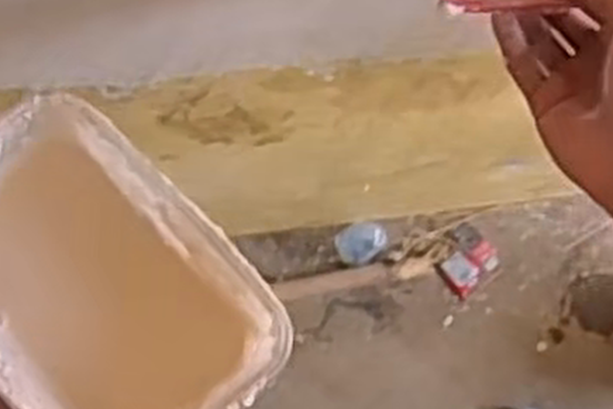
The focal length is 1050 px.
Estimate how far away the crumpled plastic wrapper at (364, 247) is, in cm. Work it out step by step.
Opposite edges: (333, 243), (388, 243)
Real span ≈ 8.0 cm
Apparent span = 388 - 333 = 55 px
Depth = focal length * real span / apparent span = 1050 * 8.0 / 55 = 152.7 cm
